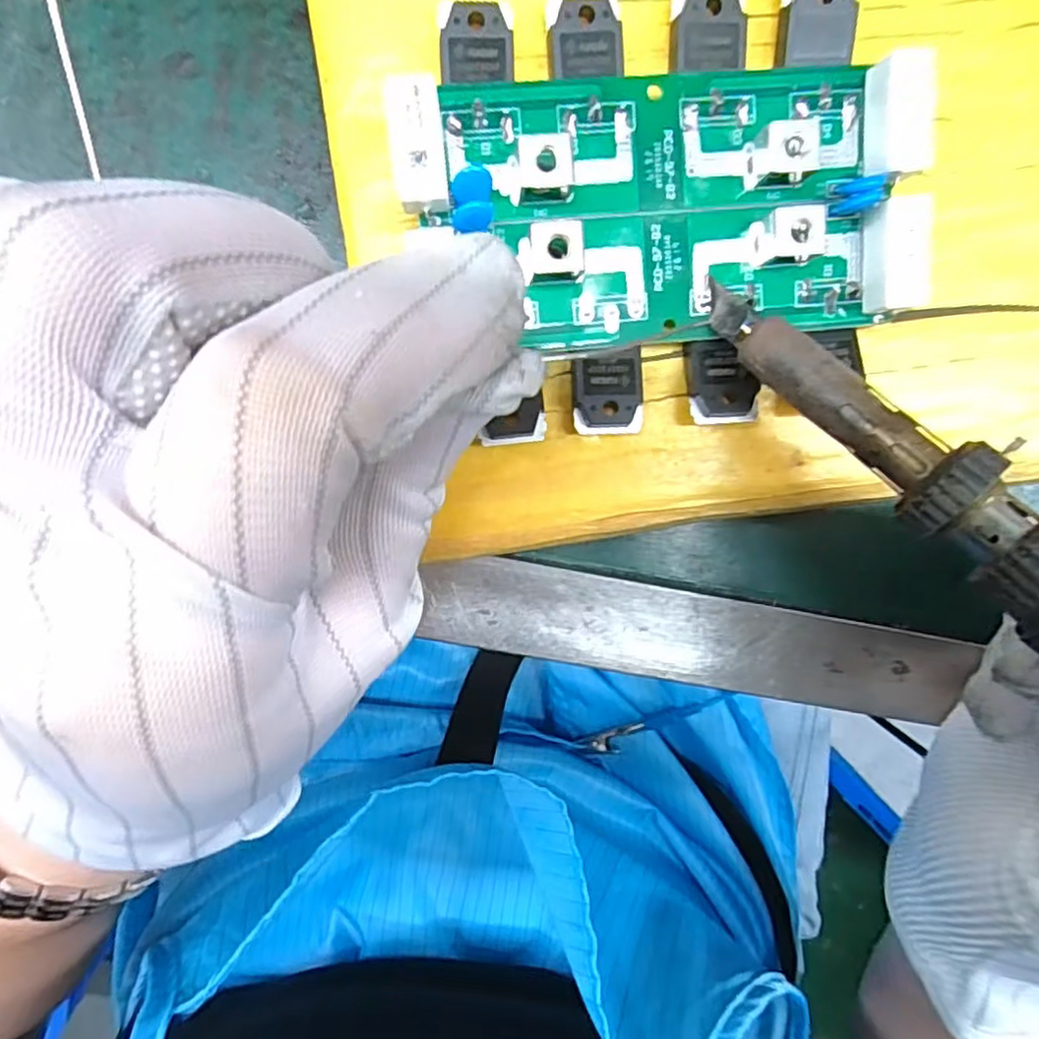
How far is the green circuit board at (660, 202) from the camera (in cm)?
13.4
